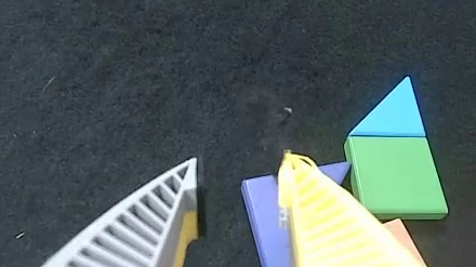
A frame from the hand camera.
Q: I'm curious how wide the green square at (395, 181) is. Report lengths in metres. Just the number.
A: 0.035
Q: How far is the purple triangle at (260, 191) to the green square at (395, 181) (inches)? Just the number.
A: 2.1
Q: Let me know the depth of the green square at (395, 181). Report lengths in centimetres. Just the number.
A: 19.6
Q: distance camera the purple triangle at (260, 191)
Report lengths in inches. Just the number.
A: 7.4
